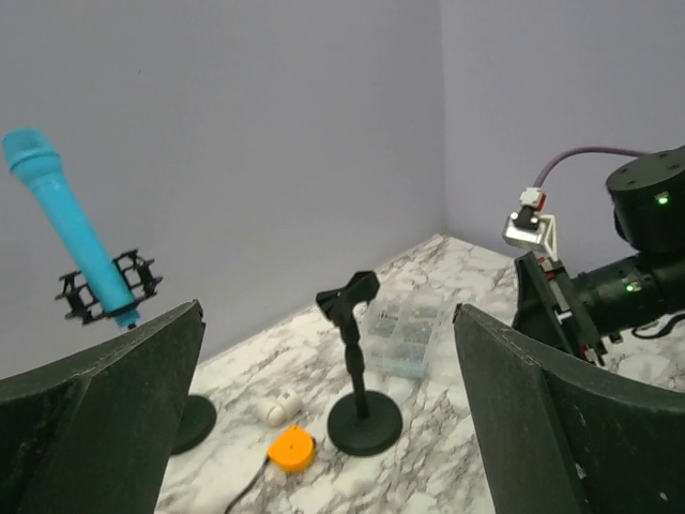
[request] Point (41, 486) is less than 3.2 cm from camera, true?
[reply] no
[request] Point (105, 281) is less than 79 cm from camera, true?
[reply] yes
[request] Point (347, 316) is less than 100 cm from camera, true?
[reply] yes
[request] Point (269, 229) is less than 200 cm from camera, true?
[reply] yes
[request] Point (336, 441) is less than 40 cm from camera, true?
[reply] no
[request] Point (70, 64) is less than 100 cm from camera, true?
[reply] yes
